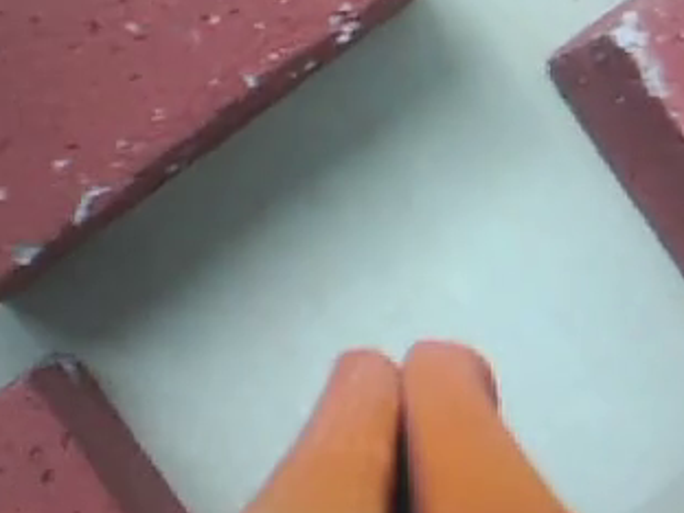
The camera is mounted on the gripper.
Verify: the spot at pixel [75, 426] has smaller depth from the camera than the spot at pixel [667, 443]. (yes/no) Yes
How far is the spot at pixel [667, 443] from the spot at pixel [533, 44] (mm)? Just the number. 97
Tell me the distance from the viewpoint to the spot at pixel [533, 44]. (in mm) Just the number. 246
